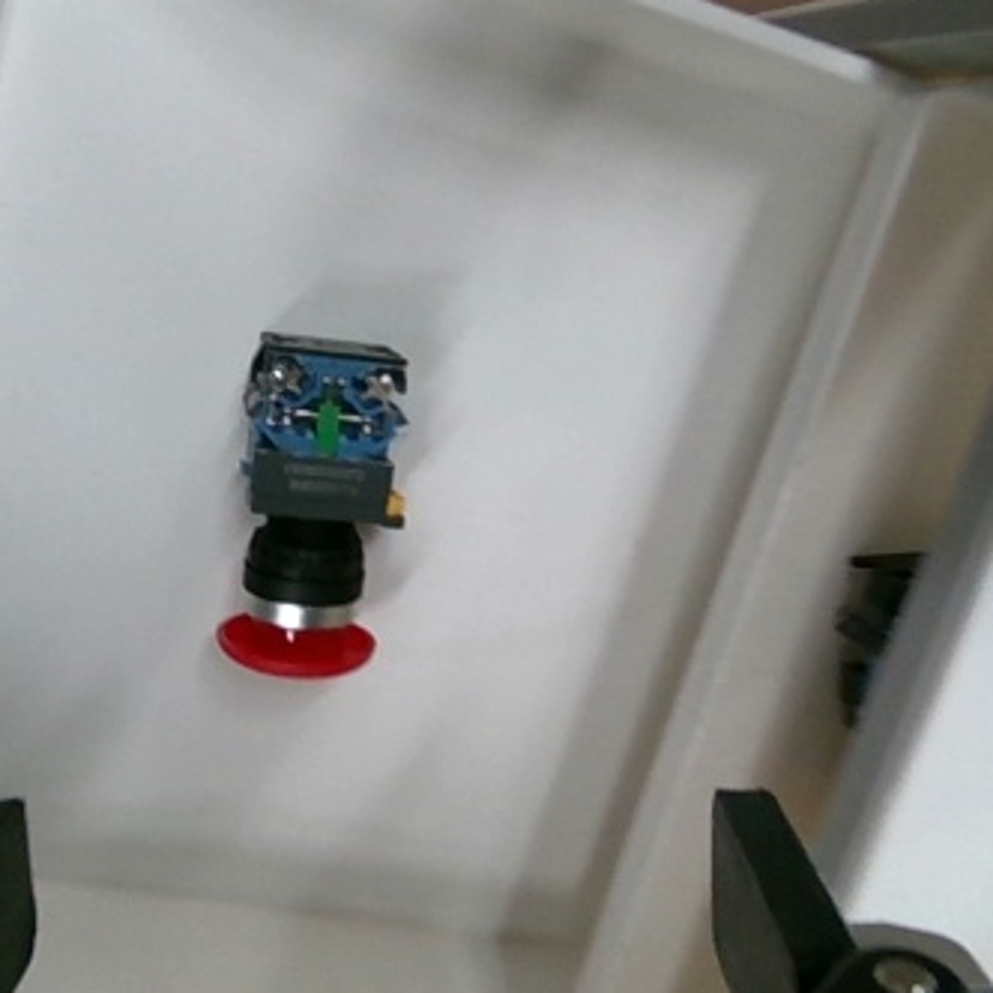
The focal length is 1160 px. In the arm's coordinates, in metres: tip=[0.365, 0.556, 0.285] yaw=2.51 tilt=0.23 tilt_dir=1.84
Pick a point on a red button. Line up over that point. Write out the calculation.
Red button: at (318, 509)
Where the gripper would land: (308, 523)
Gap right in the image: about 0.003 m
Gap up in the image: about 0.003 m
Image right, in the arm's axes = (cos(yaw), sin(yaw)) = (cos(2.51), sin(2.51)) = (-0.807, 0.590)
Image up, in the arm's axes = (-sin(yaw), cos(yaw)) = (-0.590, -0.807)
Move = gap right * image right + gap up * image up = 0.003 * (-0.807, 0.590) + 0.003 * (-0.590, -0.807) = (-0.004, -0.001) m
Goal = tip + move = (0.365, 0.556) + (-0.004, -0.001) = (0.361, 0.555) m
Length of the move = sqrt((-0.004)^2 + (-0.001)^2) = 0.004 m
Lined up already (within 0.02 m)? 0.004 < 0.02, so yes
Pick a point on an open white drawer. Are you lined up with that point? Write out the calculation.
Open white drawer: at (58, 300)
Where the gripper would land: (308, 523)
Gap right in the image: about -0.054 m
Gap up in the image: about 0.052 m
Image right, in the arm's axes = (cos(yaw), sin(yaw)) = (cos(2.51), sin(2.51)) = (-0.807, 0.590)
Image up, in the arm's axes = (-sin(yaw), cos(yaw)) = (-0.590, -0.807)
Move = gap right * image right + gap up * image up = -0.054 * (-0.807, 0.590) + 0.052 * (-0.590, -0.807) = (0.013, -0.074) m
Goal = tip + move = (0.365, 0.556) + (0.013, -0.074) = (0.378, 0.482) m
Length of the move = sqrt(0.013^2 + (-0.074)^2) = 0.075 m
Lined up (within 0.02 m)? 0.075 >= 0.02, so no
